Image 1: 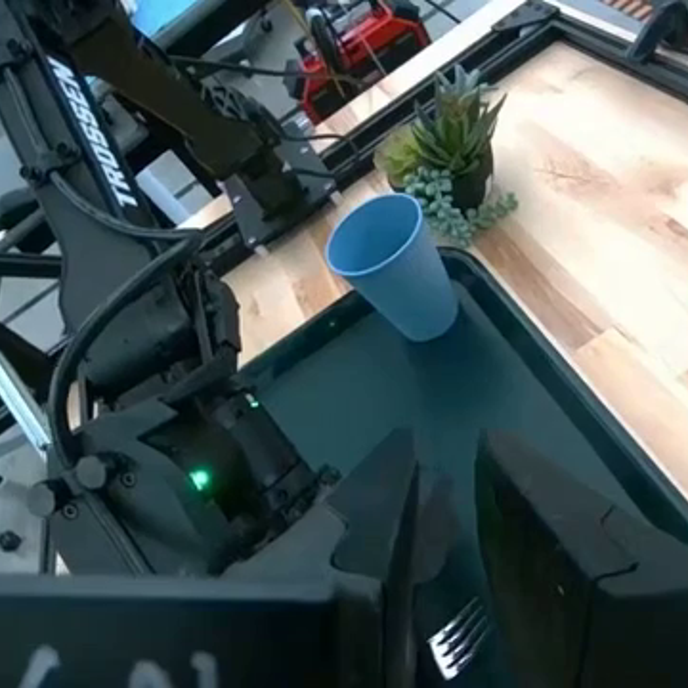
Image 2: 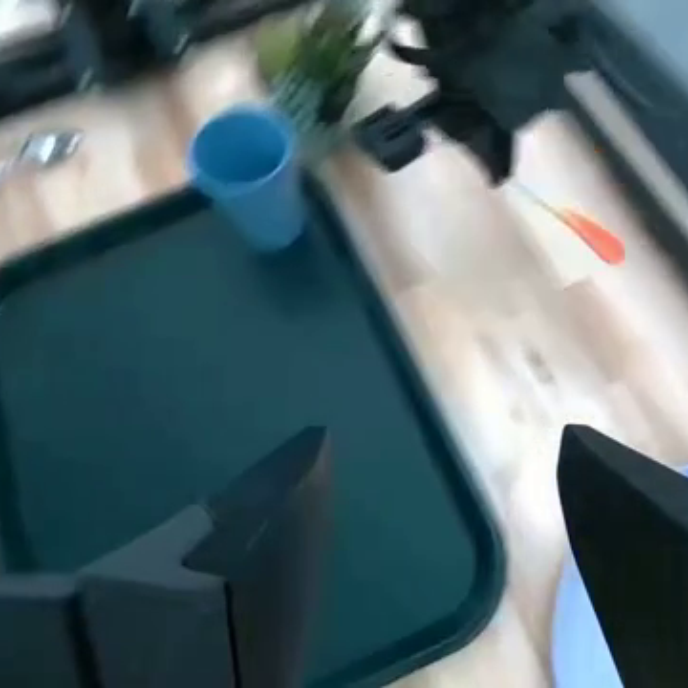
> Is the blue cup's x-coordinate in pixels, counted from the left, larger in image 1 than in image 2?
yes
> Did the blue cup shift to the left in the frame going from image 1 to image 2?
yes
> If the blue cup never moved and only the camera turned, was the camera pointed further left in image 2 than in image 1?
no
